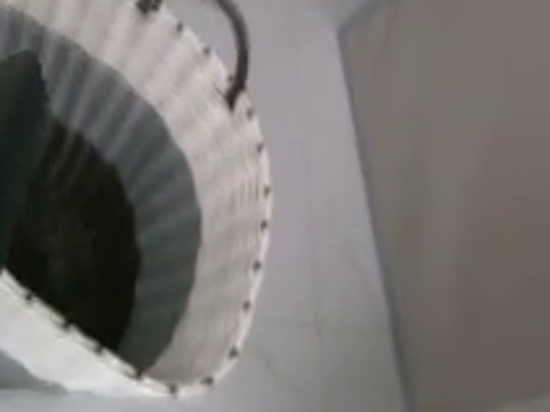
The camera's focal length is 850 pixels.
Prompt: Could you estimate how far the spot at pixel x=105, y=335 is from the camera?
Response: around 108.4 cm

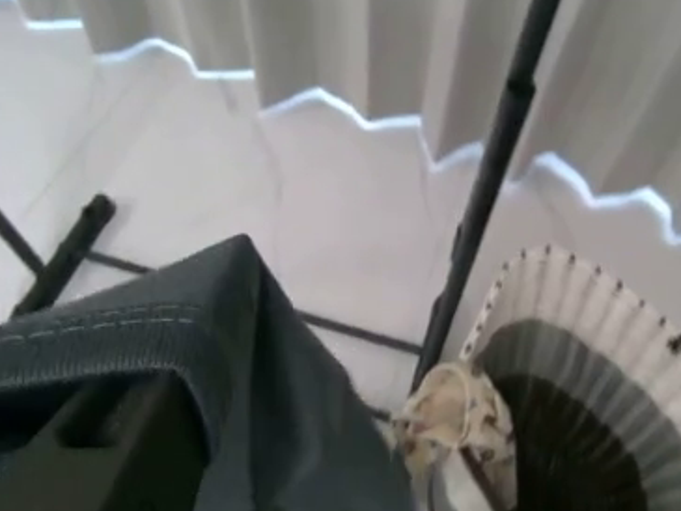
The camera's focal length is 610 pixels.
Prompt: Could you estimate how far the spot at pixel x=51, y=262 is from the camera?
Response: around 121.1 cm

